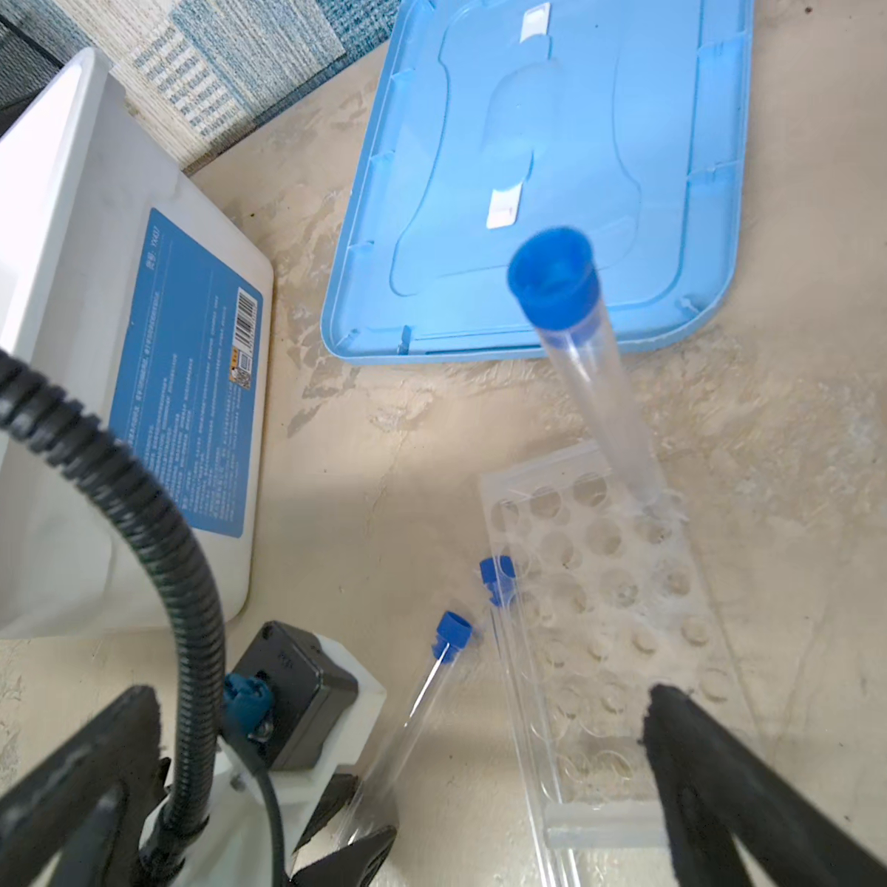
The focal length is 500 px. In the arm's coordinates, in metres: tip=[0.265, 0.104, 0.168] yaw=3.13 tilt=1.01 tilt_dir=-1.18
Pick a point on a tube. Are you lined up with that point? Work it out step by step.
Tube: at (556, 290)
Where the gripper would land if lowered straight down: (590, 696)
Offset right in the image ≈ 0.042 m (measured parallel to the ground, though from here the point appears left of the landing spot)
Offset up in the image ≈ 0.070 m
Image right, in the arm's axes = (cos(yaw), sin(yaw)) = (cos(3.13), sin(3.13)) = (-1.000, 0.012)
Image up, in the arm's axes = (-sin(yaw), cos(yaw)) = (-0.012, -1.000)
Move = offset right · image right + offset up · image up = 0.042 · (-1.000, 0.012) + 0.070 · (-0.012, -1.000) = (-0.043, -0.069) m
New position = tip + move = (0.265, 0.104) + (-0.043, -0.069) = (0.222, 0.035) m
Distance to move = √((-0.043)² + (-0.069)²) = 0.081 m
Lined up (within 0.02 m)? 0.081 ≥ 0.02, so no
